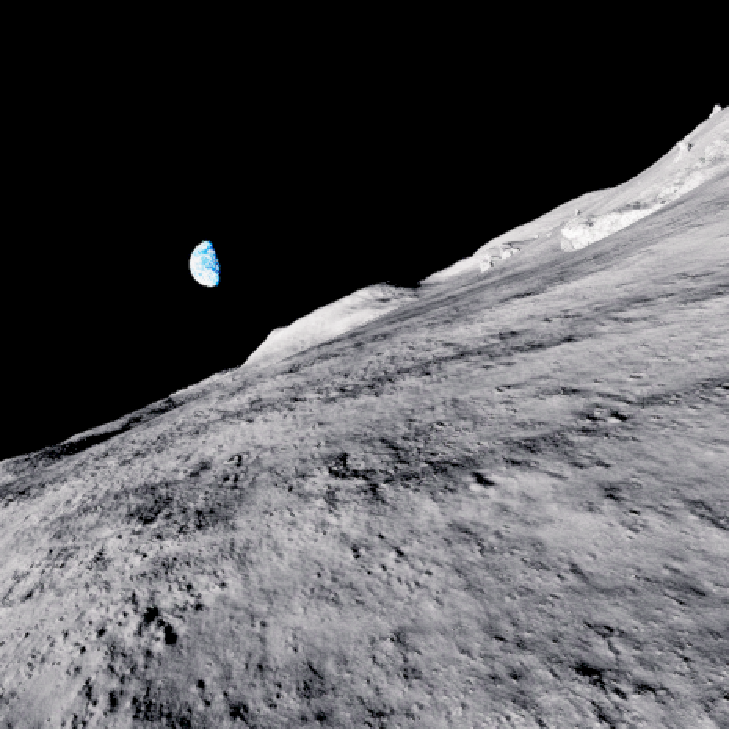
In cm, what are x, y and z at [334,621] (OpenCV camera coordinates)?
(-78, 682, 1309)

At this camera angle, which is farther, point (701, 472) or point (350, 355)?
point (350, 355)

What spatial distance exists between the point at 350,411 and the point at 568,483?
18825 millimetres

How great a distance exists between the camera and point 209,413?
60.4m

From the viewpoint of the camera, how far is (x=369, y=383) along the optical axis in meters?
38.9

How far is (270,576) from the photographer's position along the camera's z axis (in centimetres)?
1644

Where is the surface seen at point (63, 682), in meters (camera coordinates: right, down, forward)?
(-8.99, 9.55, 14.91)

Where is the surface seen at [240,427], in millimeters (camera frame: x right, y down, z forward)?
(-10509, 5447, 42755)

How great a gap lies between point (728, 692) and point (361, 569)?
9.21 meters

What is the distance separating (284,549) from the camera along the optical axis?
17871 millimetres

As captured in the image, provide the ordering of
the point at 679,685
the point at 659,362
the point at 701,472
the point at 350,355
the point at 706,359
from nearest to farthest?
the point at 679,685 → the point at 701,472 → the point at 706,359 → the point at 659,362 → the point at 350,355

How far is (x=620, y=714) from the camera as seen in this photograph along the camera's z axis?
27.3 ft

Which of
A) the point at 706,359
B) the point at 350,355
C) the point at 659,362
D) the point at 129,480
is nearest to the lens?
the point at 706,359

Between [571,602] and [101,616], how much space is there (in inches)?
641

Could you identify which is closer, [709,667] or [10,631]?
[709,667]

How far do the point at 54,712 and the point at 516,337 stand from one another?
30233mm

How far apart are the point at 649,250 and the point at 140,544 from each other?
144 feet

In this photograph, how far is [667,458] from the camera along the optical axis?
14833 millimetres

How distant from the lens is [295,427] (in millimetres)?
34487

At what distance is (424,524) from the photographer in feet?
52.9

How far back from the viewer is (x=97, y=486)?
44.9m

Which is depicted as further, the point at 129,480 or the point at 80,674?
the point at 129,480

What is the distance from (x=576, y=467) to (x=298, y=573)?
9603 millimetres
